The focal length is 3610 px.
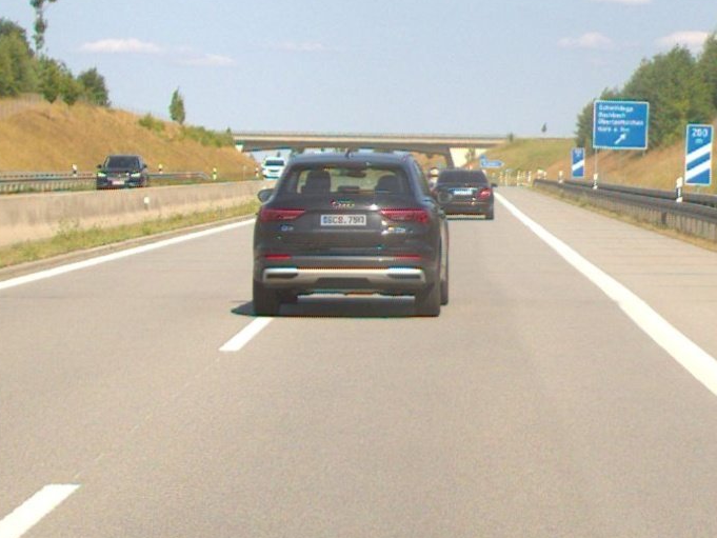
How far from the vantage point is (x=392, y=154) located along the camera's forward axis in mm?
33183

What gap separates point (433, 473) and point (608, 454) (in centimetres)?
162

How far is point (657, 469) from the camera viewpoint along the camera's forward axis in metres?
18.2

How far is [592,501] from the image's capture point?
54.0ft

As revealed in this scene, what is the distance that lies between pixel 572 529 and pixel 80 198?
49.6 metres

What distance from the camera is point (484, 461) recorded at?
18645 mm

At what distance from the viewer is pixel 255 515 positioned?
612 inches

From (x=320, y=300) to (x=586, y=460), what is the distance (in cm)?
1421

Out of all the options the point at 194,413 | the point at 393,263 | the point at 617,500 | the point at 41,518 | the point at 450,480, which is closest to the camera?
the point at 41,518

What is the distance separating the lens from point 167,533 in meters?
14.9

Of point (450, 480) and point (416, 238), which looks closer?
point (450, 480)

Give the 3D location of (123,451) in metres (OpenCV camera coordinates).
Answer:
(-1.24, 0.95, 19.09)

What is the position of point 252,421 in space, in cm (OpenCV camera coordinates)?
(-62, 88, 2106)

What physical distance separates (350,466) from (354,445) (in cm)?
119

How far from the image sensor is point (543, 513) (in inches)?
620

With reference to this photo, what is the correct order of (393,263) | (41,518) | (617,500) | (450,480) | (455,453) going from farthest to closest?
(393,263), (455,453), (450,480), (617,500), (41,518)

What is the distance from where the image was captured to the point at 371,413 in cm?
2202

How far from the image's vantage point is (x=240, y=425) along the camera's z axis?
68.4 ft

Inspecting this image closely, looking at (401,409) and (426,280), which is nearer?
(401,409)

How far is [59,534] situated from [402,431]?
5781 millimetres

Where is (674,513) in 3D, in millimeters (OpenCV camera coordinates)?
(1381, 1061, 15770)

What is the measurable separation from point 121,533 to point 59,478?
102 inches

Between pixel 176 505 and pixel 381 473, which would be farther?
pixel 381 473
